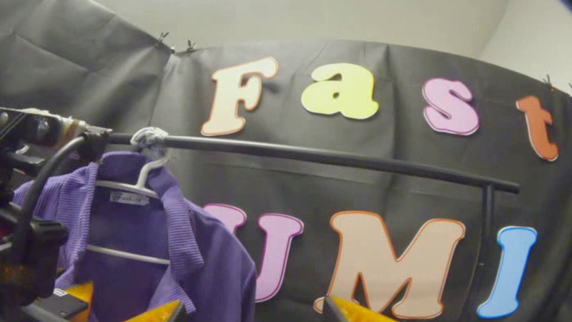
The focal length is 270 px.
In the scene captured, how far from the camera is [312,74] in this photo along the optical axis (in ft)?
2.821

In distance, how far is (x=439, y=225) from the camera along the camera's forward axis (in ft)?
1.849

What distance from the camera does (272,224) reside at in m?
0.662

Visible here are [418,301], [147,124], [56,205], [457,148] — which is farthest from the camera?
[147,124]

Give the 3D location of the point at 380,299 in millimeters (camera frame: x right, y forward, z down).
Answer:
(247, 531, 371)

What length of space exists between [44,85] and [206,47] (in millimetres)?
777

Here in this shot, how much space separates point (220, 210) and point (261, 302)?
1.040 feet

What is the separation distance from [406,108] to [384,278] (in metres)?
0.551

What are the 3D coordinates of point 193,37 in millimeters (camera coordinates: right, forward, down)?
(-438, 1151, -739)

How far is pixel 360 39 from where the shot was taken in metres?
0.909

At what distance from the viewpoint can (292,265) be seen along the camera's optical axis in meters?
0.610

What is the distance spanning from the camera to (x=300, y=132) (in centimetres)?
77.1

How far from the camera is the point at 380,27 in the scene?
0.909 m

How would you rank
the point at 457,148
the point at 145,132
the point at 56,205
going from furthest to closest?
the point at 457,148
the point at 145,132
the point at 56,205

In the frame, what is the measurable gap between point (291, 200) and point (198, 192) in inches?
11.45

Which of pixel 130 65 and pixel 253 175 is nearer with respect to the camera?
pixel 253 175

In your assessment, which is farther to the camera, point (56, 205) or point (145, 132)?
point (145, 132)

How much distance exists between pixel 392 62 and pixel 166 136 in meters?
0.834

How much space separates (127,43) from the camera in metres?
0.842

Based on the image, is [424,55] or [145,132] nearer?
[145,132]

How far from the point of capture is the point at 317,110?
79.3cm

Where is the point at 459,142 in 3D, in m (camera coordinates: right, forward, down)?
(0.515, 0.655, -0.079)

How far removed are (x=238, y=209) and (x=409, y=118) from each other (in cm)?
58.9
